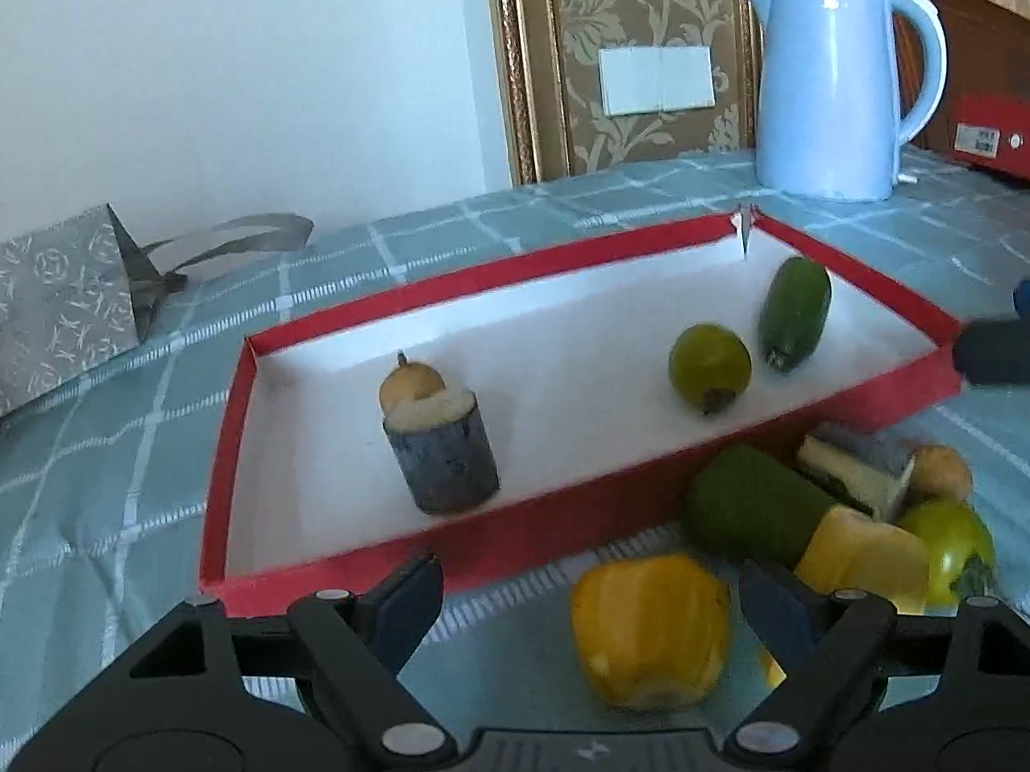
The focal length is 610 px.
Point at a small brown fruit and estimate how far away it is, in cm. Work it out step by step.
Location: (411, 383)
Edge pixels: (380, 388), (432, 368)
Size in the image = √((432 − 380)² + (388 − 368)²) = 56 px
Actual size ≈ 2.4 cm
Depth = focal length × actual size / size in the image = 610 × 2.4 / 56 = 26.1 cm
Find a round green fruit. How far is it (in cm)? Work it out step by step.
Location: (711, 367)
Edge pixels: (678, 337), (738, 396)
Size in the image = √((738 − 678)² + (396 − 337)²) = 84 px
Actual size ≈ 3.5 cm
Depth = focal length × actual size / size in the image = 610 × 3.5 / 84 = 25.4 cm
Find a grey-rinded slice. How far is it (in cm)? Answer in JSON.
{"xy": [857, 470], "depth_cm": 17.7}
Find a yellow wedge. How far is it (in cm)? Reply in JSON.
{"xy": [868, 554], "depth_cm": 12.9}
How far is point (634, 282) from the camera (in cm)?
36.0
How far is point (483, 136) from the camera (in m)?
0.704
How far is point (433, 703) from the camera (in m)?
0.154
